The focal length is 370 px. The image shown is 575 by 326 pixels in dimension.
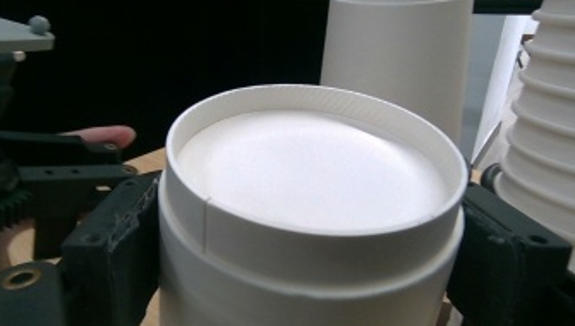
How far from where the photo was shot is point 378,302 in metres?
0.06

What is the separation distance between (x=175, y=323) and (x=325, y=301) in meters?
0.03

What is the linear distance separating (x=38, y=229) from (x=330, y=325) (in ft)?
0.46

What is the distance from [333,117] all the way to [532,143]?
0.371 ft

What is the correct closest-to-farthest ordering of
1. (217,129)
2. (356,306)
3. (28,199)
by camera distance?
(356,306) → (217,129) → (28,199)

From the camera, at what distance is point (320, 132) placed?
0.09 metres

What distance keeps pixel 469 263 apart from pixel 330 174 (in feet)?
0.12

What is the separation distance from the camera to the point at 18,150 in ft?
0.48

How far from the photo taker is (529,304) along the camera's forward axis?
7.3 centimetres

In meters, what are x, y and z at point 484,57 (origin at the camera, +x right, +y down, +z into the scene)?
(0.789, -0.423, 1.561)

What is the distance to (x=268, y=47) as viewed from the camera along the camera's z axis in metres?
1.57

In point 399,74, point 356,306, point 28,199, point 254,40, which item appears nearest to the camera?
point 356,306

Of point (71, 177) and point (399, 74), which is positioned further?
point (399, 74)

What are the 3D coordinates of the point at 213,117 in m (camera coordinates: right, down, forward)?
(-0.018, -0.011, 0.092)

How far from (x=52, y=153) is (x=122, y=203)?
100 mm

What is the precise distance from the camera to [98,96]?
103.7 cm

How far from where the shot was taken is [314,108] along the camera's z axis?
0.10m

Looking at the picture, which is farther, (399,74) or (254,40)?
(254,40)

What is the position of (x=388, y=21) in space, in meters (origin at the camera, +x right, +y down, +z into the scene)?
(0.043, -0.061, 0.165)

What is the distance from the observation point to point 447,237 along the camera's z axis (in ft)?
0.23

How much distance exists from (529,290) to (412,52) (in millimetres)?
122

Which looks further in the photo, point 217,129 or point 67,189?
point 67,189

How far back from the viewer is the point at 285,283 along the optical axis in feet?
0.20
